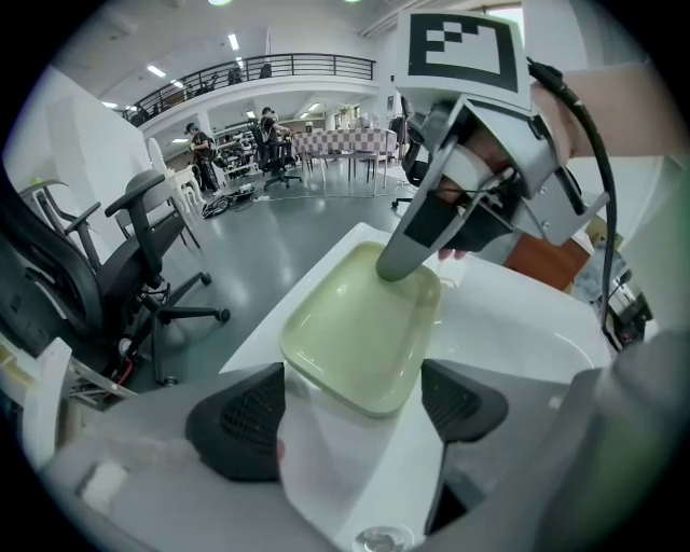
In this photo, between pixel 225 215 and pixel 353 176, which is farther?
pixel 353 176

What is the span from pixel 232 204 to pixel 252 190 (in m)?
0.390

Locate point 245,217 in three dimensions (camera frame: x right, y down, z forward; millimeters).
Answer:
(-1119, -691, 1503)

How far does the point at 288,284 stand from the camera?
80.3 cm

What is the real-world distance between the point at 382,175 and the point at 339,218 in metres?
1.646

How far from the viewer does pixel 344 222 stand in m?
1.282

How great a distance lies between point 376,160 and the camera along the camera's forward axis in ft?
5.023

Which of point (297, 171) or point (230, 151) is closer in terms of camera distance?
point (297, 171)

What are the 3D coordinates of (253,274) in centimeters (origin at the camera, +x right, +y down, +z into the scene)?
(-55.1, -4.0, 85.7)

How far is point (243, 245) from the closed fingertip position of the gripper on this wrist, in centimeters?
132.6

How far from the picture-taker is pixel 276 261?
940 millimetres

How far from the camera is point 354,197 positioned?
1697 millimetres

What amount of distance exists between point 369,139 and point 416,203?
1.852 meters

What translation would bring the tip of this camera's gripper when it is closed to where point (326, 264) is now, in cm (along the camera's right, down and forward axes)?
(-3.3, -7.2, 6.6)

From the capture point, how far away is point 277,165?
1.958 metres

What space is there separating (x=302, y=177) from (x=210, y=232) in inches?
71.51

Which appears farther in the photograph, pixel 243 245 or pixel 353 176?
pixel 353 176

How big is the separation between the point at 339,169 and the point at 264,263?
9.578ft

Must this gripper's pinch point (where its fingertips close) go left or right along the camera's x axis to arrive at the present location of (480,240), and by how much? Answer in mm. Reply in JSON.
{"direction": "right", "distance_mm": 102}

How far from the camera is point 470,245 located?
0.390 feet

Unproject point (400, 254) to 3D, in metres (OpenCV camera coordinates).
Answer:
(0.034, -0.017, 0.103)

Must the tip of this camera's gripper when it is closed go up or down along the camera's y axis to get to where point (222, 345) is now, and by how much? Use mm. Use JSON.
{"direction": "down", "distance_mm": 214}

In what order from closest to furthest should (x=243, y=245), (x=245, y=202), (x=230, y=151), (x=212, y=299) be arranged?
(x=212, y=299)
(x=243, y=245)
(x=245, y=202)
(x=230, y=151)

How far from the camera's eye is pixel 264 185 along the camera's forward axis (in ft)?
7.221

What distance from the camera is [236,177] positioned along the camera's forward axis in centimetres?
414.9

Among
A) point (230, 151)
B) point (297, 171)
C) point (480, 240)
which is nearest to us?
point (480, 240)

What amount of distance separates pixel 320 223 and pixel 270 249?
46.8 cm
